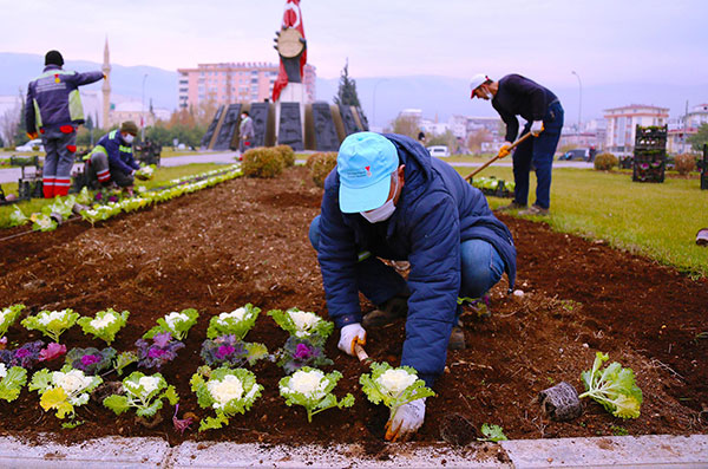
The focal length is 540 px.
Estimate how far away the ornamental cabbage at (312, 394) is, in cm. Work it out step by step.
Edges: (286, 404), (342, 374)
True span ≈ 23.6 cm
Span in pixels = √((342 − 286)² + (404 − 374)²) = 64 px
Distance = focal length × true span / span in pixels = 540 × 23.6 / 64 = 199.1 cm
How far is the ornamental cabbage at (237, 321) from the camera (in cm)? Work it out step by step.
Edges: (206, 331), (260, 312)
True span ≈ 27.6 cm
Span in pixels = √((260 − 206)² + (331 − 312)²) = 57 px
Distance = focal length × true span / span in pixels = 540 × 27.6 / 57 = 261.5 cm
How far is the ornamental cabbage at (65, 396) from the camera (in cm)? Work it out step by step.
Edges: (28, 383), (101, 383)
True span ≈ 28.6 cm
Span in pixels = 101 − 28 = 73 px
Distance = focal length × true span / span in pixels = 540 × 28.6 / 73 = 211.6 cm
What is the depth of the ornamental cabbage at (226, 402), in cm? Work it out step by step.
Edges: (190, 388), (263, 388)
True span ≈ 27.3 cm
Span in pixels = 263 − 190 = 73 px
Distance = focal length × true span / span in pixels = 540 × 27.3 / 73 = 201.9 cm
